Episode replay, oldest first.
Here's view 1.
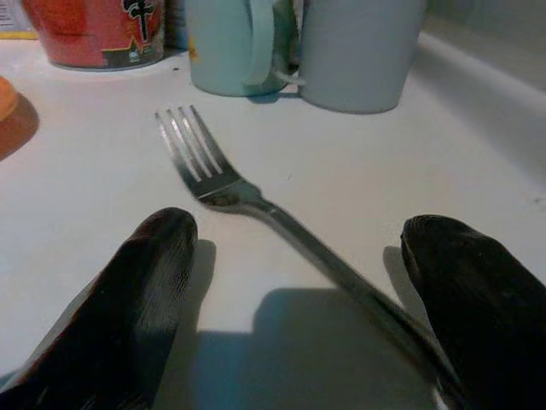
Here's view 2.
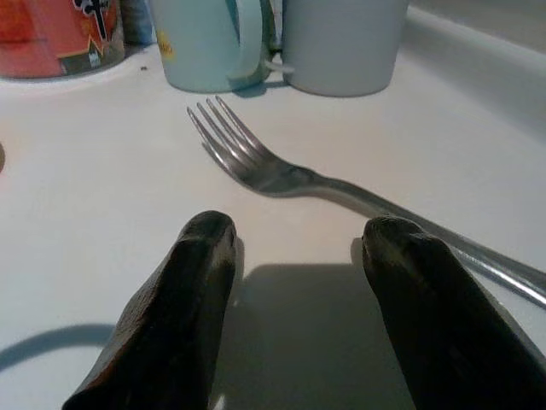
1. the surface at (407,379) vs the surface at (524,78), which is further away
Farther: the surface at (524,78)
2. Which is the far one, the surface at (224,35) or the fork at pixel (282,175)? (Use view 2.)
The surface at (224,35) is further away.
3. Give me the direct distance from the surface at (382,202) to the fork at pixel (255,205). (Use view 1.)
2.3 inches
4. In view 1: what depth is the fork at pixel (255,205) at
5.7 inches, roughly.
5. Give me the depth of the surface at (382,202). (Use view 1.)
I'd estimate 6.1 inches.
